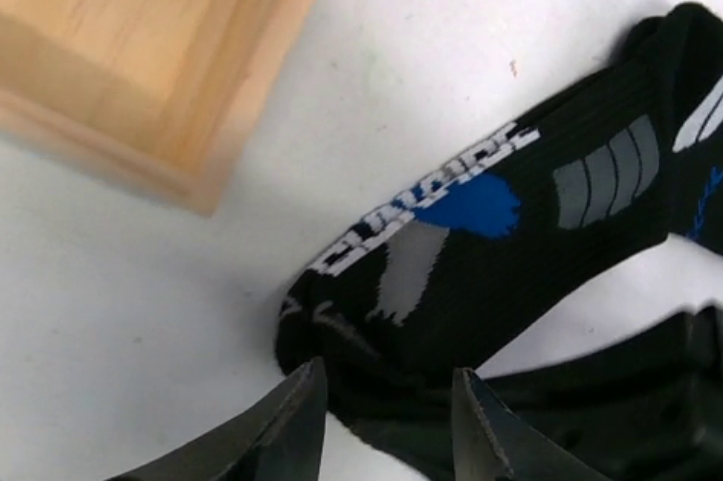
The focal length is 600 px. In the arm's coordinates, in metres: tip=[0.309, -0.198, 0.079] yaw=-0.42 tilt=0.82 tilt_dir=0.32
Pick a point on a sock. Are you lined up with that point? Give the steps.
Sock: at (664, 144)
Where the gripper would land if lowered straight down: (283, 311)
Error right in the image ≈ 0.176 m
Error up in the image ≈ 0.045 m
Image right, in the arm's axes = (cos(yaw), sin(yaw)) = (cos(-0.42), sin(-0.42)) = (0.913, -0.408)
Image up, in the arm's axes = (-sin(yaw), cos(yaw)) = (0.408, 0.913)
Move = error right · image right + error up · image up = 0.176 · (0.913, -0.408) + 0.045 · (0.408, 0.913) = (0.179, -0.031) m
Goal = tip + move = (0.309, -0.198) + (0.179, -0.031) = (0.488, -0.229) m
Distance to move = √(0.179² + (-0.031)²) = 0.182 m
Lined up (within 0.02 m)? 0.182 ≥ 0.02, so no
